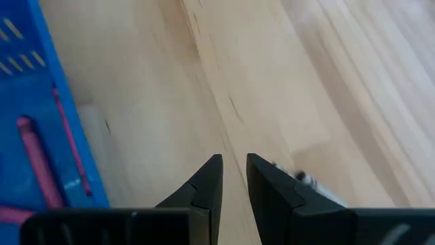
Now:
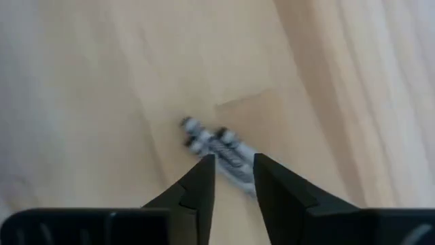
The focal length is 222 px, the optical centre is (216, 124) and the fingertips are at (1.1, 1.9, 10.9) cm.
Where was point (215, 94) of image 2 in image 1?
[288, 144]
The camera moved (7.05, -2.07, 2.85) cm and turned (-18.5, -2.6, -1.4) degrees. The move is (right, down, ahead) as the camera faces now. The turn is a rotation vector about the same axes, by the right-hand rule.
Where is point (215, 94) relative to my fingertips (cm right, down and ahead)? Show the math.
Match in image 1: (288, 144)
Lens distortion: small
Corrected for the turn = (288, 144) rotated by (18.5, 2.6, 1.4) degrees = (302, 73)
Disparity in x = 302 − 215 = 87 px
Pixels from centre = 302 − 216 = 86 px
Depth = (focal length × move right − pixels from centre × move ahead) / disparity = (222 × 7.05 − 86 × 2.85) / 87 = (1565.1 − 245.1) / 87 = 1320 / 87 = 15.2 cm
Right of the camera = (x − centre x) × depth / focal length = (215 − 216) × 15.2 / 222 = -0.1 cm
Down from the camera = (y − centre y) × depth / focal length = (94 − 124) × 15.2 / 222 = -2.1 cm
From the fingertips = (right, down, depth) − fingertips = (-0.1, -2.1, 15.2) − (1.1, 1.9, 10.9) = (-1.2, -4.0, 4.3) cm
Between the fingers? no
